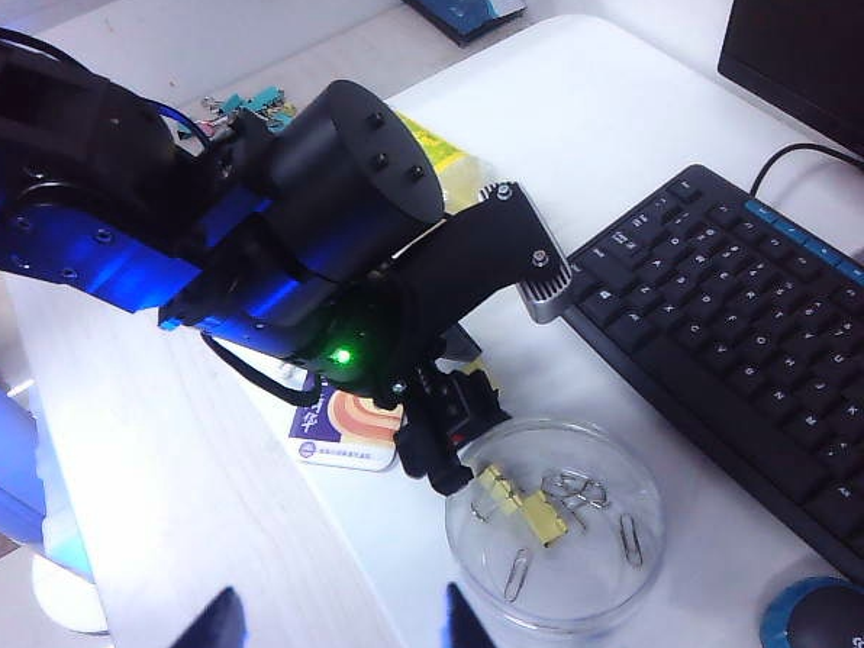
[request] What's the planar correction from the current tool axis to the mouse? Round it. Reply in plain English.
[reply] The in-plane displacement between the gripper axis and the mouse amounts to 18 cm to the right and 17 cm down.
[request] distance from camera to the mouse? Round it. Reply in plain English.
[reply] In camera coordinates, the mouse has a depth of 28 cm.
